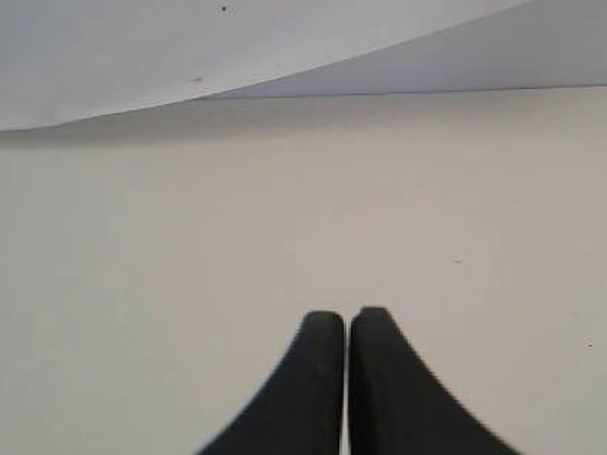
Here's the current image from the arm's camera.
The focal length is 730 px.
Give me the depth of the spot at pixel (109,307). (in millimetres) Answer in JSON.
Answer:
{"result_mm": 439}
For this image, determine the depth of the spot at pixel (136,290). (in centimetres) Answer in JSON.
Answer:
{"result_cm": 45.0}
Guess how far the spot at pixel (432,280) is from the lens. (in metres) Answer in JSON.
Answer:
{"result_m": 0.437}
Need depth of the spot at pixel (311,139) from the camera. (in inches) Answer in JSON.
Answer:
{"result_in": 23.6}
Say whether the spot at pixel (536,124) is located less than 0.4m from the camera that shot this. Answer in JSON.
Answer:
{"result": false}
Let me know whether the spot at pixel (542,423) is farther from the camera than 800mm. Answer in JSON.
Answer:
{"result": false}
